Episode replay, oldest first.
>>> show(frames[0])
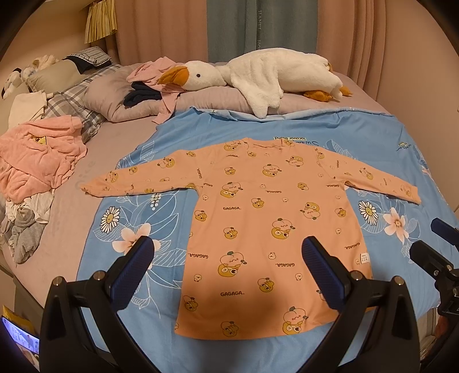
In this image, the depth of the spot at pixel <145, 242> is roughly 98 mm.
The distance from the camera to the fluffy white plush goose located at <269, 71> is 534 mm.
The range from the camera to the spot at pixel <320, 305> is 210 mm.
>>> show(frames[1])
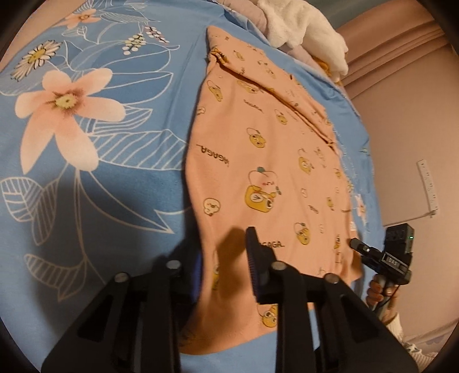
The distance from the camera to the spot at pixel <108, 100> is 98 mm.
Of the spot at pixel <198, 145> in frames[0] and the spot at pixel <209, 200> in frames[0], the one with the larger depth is the spot at pixel <198, 145> in frames[0].
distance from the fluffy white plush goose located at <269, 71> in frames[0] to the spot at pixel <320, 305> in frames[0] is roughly 696 mm
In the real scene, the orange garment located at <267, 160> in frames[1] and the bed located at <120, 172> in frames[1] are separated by 137 mm, point to point.
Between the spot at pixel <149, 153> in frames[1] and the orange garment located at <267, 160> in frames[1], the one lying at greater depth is the orange garment located at <267, 160> in frames[1].
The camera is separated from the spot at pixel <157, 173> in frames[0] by 426 mm.
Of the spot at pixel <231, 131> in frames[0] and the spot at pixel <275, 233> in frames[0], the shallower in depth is the spot at pixel <275, 233> in frames[0].
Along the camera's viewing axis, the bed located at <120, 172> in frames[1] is 92 mm out.
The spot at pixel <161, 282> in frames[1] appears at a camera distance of 64 mm.
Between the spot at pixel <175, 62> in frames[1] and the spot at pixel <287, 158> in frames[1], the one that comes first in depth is the spot at pixel <175, 62> in frames[1].
